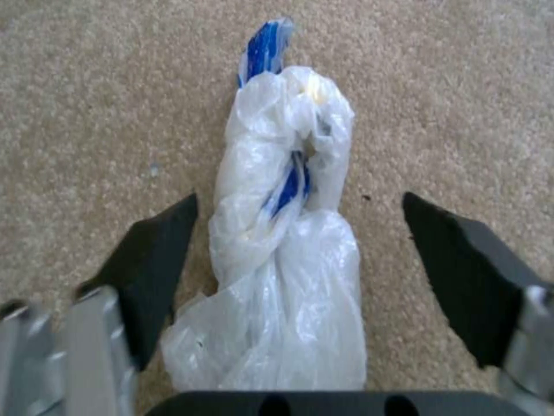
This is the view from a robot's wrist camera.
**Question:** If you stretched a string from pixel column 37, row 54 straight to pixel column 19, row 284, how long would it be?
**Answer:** ~14 cm

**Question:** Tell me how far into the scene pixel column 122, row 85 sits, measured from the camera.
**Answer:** ~20 cm

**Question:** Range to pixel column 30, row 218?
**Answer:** ~16 cm

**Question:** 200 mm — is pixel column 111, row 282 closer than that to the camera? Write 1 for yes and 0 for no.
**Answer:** 1

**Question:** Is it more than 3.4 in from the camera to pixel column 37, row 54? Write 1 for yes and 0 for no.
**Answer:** 1

